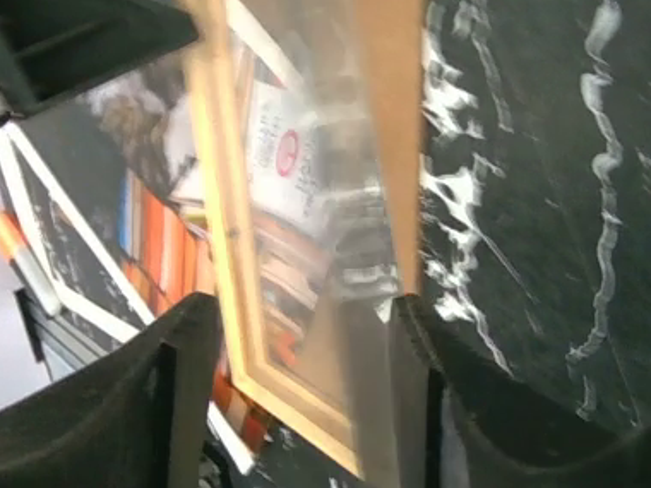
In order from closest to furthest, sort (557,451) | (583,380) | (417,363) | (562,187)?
1. (557,451)
2. (417,363)
3. (562,187)
4. (583,380)

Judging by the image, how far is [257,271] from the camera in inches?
15.46

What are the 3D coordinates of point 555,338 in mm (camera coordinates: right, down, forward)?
(80, 33, 257)

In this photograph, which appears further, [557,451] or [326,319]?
[326,319]

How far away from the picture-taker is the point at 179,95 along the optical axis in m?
0.392

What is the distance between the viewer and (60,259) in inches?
26.79

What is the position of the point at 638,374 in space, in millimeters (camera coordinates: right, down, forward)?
(100, 41, 236)

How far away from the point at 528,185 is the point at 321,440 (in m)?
0.202

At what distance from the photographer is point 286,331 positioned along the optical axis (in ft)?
1.303

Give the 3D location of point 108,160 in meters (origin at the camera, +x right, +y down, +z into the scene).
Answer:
(-0.146, -0.057, 0.502)

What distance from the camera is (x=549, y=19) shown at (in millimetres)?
214

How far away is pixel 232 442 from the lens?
503mm

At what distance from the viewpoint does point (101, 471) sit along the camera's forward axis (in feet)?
0.287

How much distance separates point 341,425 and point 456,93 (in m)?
0.197

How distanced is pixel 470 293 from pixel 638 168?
9.0 cm

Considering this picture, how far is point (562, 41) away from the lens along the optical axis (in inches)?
8.39

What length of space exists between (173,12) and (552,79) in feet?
0.568

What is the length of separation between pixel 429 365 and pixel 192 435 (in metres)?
0.057

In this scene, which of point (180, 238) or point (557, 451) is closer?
point (557, 451)

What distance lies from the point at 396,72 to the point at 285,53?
64mm

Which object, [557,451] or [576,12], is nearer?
[557,451]

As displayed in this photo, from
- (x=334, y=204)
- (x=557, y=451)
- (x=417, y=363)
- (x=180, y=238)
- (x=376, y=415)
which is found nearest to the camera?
(x=557, y=451)

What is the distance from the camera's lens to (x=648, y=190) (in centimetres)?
21.0
